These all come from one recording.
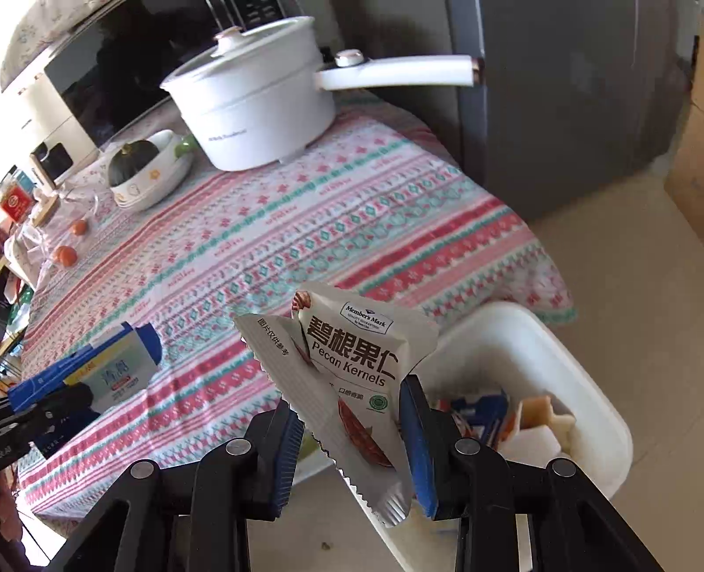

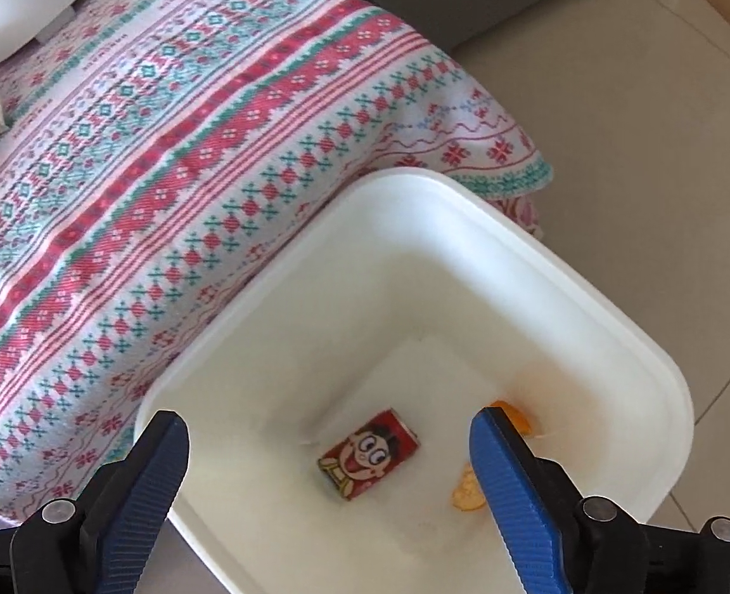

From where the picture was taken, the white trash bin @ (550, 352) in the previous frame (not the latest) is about 24.3 centimeters away.
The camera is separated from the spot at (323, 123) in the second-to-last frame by 40.0 centimeters.
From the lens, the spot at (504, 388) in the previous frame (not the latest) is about 36.1 centimeters away.
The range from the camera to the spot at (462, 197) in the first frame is 29.2 centimeters.
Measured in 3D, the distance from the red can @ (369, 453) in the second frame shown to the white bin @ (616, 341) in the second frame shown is 25.4 centimeters.
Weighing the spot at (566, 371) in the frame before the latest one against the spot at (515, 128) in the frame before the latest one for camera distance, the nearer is the spot at (566, 371) in the frame before the latest one.
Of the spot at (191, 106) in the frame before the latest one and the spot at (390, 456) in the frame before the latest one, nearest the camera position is the spot at (390, 456) in the frame before the latest one.
